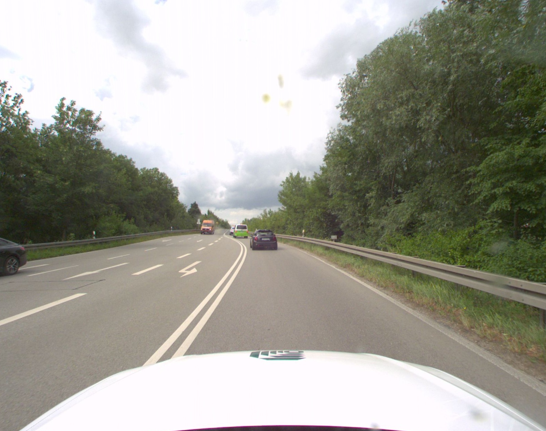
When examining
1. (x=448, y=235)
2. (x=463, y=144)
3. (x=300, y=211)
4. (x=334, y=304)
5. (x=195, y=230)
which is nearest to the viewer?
(x=334, y=304)

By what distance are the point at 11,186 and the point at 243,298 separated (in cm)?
3076

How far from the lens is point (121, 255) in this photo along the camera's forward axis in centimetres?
1882

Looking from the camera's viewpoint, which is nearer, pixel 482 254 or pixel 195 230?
pixel 482 254

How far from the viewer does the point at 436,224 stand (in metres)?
13.2

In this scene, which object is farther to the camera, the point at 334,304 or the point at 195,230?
the point at 195,230

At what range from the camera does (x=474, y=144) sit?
40.4ft

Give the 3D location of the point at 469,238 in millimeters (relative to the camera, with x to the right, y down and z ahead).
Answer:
(6435, 767, 10758)

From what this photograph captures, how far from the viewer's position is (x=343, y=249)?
14.7 metres

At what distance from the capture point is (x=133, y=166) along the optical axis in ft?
157

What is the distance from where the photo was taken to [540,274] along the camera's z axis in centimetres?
695

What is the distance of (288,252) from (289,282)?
34.8ft

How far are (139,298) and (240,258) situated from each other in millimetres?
8828

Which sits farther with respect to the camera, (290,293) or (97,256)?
(97,256)

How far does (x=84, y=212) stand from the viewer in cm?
2576

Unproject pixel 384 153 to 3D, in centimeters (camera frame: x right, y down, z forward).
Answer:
(686, -373, 2041)

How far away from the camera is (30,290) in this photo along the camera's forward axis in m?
8.42

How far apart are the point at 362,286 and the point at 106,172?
83.6 feet

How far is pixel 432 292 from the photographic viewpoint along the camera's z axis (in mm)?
6483

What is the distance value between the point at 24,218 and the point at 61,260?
16.0m

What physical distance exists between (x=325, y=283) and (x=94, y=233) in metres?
25.7

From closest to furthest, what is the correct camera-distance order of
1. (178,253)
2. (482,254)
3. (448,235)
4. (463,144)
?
(482,254), (448,235), (463,144), (178,253)

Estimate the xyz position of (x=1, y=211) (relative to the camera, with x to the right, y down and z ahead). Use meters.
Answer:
(-20.50, -0.27, 24.81)
